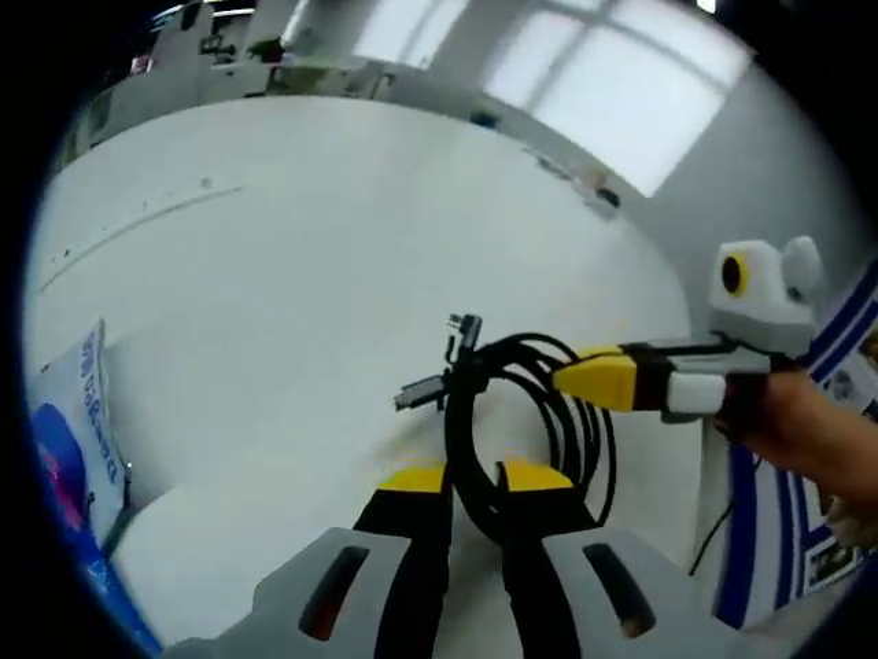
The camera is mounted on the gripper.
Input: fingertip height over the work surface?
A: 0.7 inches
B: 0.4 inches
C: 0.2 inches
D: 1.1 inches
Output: D
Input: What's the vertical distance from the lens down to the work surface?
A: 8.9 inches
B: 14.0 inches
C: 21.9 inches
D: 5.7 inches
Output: D
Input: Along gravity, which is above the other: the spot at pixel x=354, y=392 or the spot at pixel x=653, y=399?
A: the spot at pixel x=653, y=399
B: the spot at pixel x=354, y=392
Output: A
